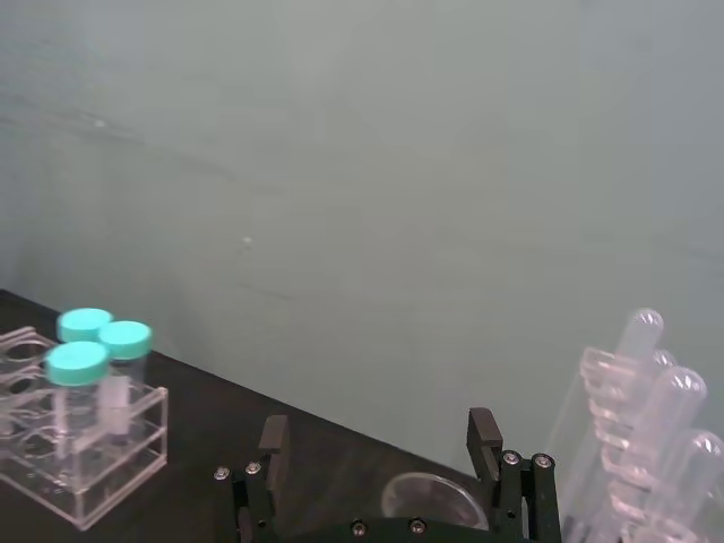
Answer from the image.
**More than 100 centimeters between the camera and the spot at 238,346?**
no

